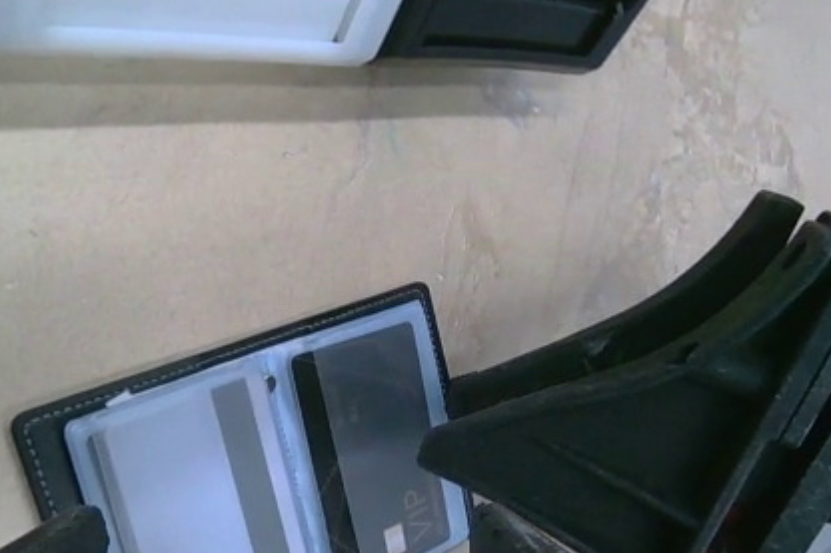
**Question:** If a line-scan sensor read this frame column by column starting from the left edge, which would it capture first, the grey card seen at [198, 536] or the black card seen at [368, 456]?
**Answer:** The grey card.

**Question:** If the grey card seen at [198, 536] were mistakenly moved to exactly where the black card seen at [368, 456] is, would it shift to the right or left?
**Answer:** Right.

